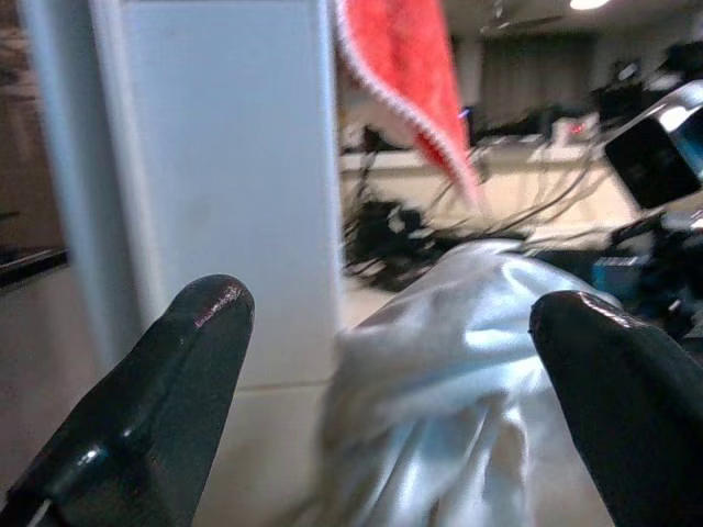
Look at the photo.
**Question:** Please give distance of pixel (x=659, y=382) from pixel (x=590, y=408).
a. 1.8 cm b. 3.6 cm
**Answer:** a

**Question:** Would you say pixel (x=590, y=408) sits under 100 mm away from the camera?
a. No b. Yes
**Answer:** b

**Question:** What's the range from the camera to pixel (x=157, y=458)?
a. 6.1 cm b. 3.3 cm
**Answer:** a

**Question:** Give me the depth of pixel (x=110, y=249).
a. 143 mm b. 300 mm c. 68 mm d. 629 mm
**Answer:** b

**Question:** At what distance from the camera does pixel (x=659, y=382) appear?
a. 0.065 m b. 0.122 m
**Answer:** a

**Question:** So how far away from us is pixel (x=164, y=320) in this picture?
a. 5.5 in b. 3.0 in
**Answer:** b

